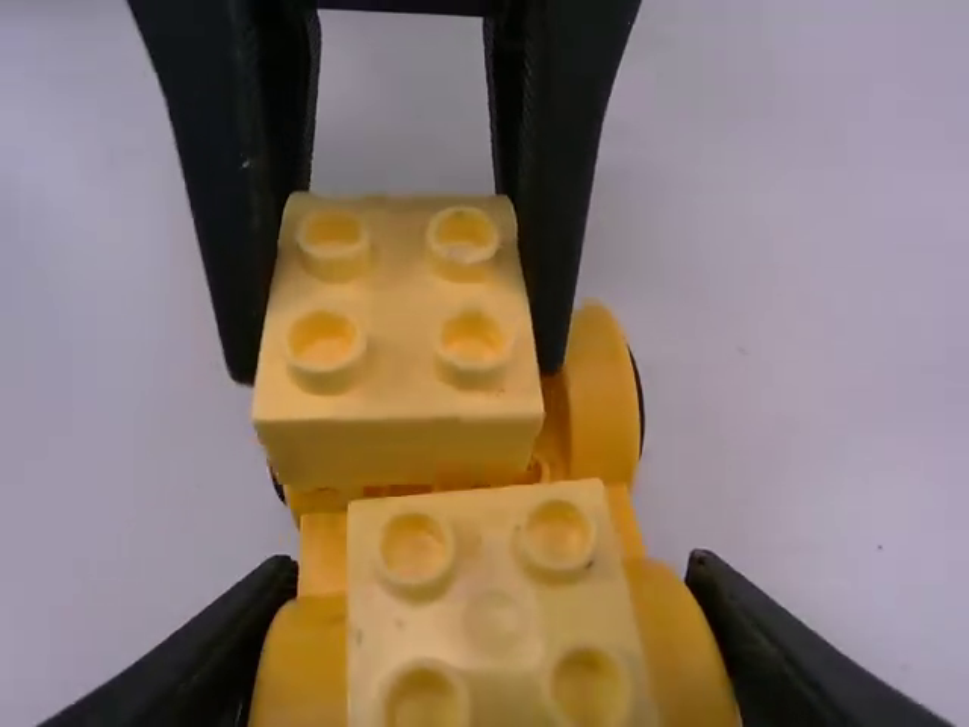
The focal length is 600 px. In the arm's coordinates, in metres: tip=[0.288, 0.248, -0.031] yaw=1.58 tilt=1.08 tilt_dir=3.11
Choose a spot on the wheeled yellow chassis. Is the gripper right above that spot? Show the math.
Wheeled yellow chassis: at (677, 644)
Going straight down, the gripper lands at: (490, 588)
Offset right in the picture ≈ 0.020 m
Offset up in the picture ≈ -0.013 m
Picture right, in the arm's axes = (cos(yaw), sin(yaw)) = (cos(1.58), sin(1.58)) = (-0.009, 1.000)
Picture up, in the arm's axes = (-sin(yaw), cos(yaw)) = (-1.000, -0.009)
Move = offset right × picture right + offset up × picture up = 0.020 × (-0.009, 1.000) + (-0.013) × (-1.000, -0.009) = (0.013, 0.020) m
Target = tip + move = (0.288, 0.248) + (0.013, 0.020) = (0.301, 0.268) m
Length of the move = √(0.013² + 0.020²) = 0.024 m
Lined up (within 0.02 m)? 0.024 ≥ 0.02, so no
